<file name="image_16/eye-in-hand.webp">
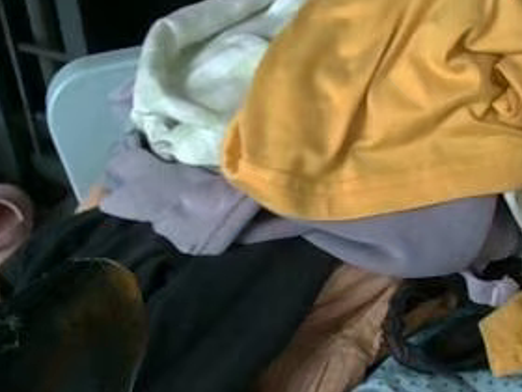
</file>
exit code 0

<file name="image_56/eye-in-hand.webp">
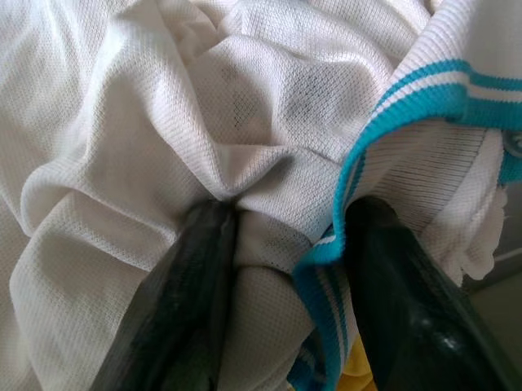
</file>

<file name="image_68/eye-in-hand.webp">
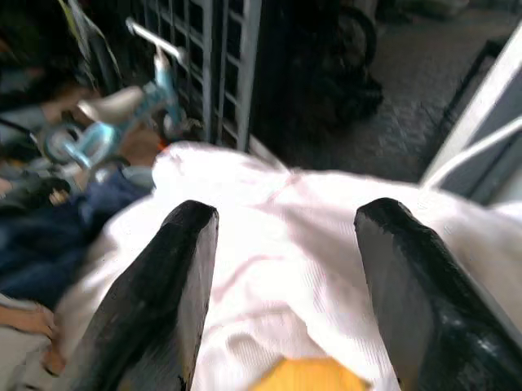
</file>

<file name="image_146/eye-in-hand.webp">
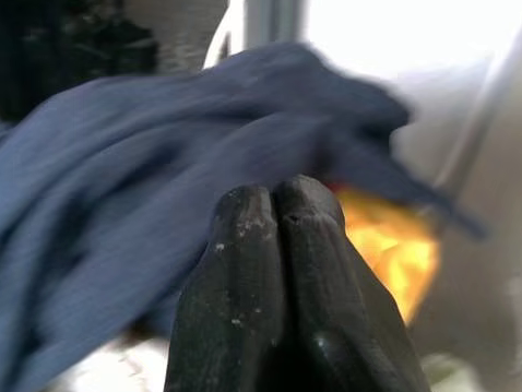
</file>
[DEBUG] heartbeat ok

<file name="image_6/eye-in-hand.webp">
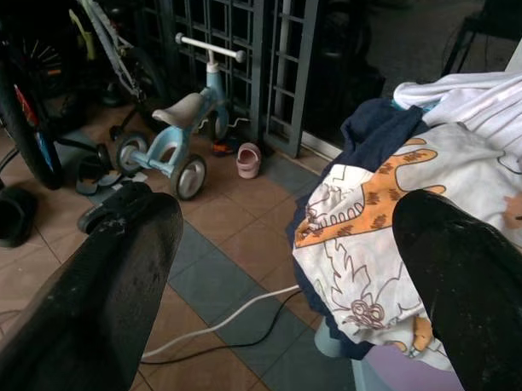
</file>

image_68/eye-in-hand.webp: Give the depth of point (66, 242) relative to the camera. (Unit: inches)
9.2 inches
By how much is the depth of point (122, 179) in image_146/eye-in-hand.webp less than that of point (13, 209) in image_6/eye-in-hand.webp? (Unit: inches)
38.8 inches
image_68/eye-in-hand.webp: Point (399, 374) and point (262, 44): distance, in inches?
38.5 inches
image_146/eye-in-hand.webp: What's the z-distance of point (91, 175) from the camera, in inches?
5.6 inches
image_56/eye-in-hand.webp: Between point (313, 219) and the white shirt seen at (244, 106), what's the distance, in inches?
1.3 inches
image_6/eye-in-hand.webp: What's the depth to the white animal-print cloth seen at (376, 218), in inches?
13.1 inches
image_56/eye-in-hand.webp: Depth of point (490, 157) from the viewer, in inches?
3.5 inches
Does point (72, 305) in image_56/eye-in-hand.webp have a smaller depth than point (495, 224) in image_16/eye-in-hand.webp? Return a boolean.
true
